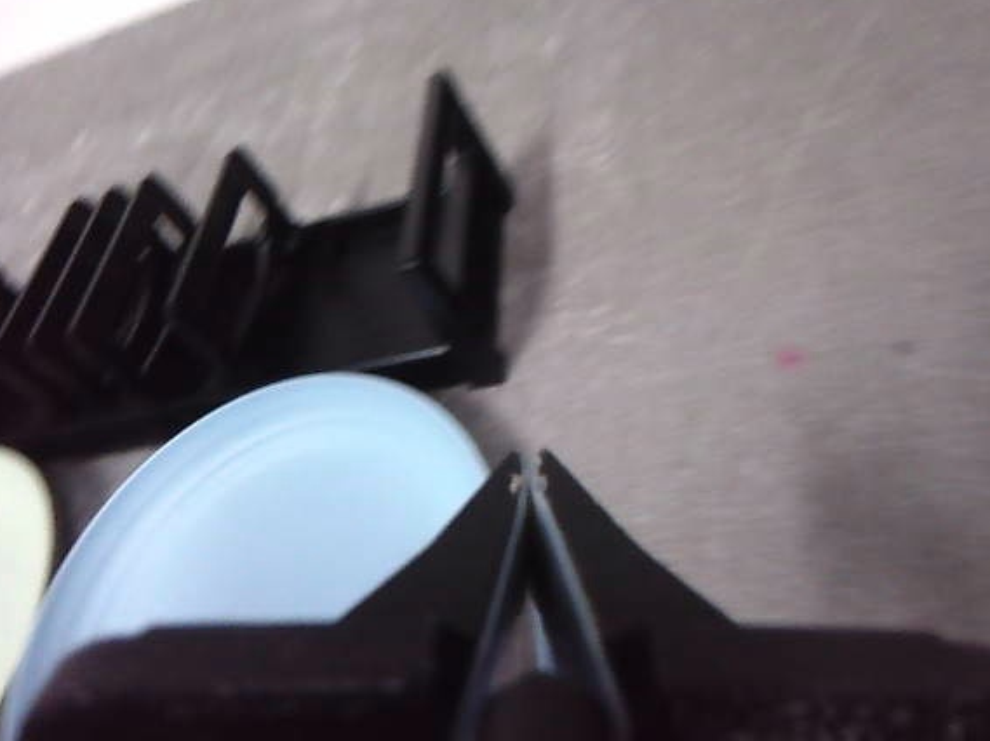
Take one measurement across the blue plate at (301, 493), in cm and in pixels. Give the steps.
Real size ≈ 18.0 cm
Edges: (43, 600), (468, 439)
Apparent size = √((468 - 43)² + (600 - 439)²) = 454 px
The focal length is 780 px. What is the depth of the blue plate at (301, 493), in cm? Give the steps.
Depth = focal length · real size / apparent size = 780 · 18.0 / 454 = 30.9 cm
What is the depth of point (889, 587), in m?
0.228
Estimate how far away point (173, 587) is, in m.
0.319
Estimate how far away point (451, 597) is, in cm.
8.3
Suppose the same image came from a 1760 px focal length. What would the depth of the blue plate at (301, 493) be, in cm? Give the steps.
Depth = focal length · real size / apparent size = 1760 · 18.0 / 454 = 69.8 cm
